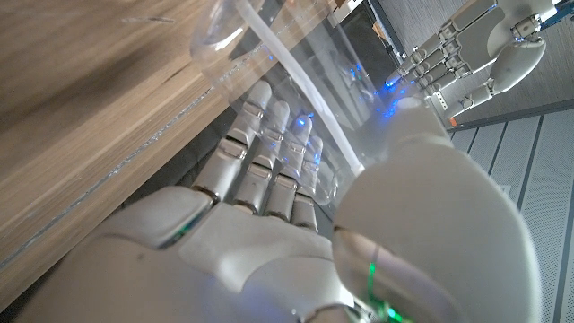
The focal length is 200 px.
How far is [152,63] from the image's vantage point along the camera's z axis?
0.151 m

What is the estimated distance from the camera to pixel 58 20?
8.2 centimetres

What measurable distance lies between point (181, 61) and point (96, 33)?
0.285 ft

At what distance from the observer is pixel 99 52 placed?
10.9cm

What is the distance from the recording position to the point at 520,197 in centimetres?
139.0

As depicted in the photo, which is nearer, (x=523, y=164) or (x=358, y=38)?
(x=358, y=38)

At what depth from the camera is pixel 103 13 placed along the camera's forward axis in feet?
0.308

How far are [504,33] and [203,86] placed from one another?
1.381ft

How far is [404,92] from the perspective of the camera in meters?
0.371

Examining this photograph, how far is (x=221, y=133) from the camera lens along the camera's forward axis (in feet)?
1.871

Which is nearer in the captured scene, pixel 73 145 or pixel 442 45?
pixel 73 145

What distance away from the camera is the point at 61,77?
0.103 metres

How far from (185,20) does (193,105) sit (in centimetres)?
18.2

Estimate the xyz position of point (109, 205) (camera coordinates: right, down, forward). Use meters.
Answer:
(-0.350, 0.065, 0.389)

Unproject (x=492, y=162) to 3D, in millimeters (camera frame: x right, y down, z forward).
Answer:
(1723, -46, 1708)

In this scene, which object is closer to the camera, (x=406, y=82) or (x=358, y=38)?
(x=406, y=82)

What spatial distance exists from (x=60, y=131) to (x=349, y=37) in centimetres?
98.0

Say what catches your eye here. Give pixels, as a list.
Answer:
- clear bottle (297, 82)
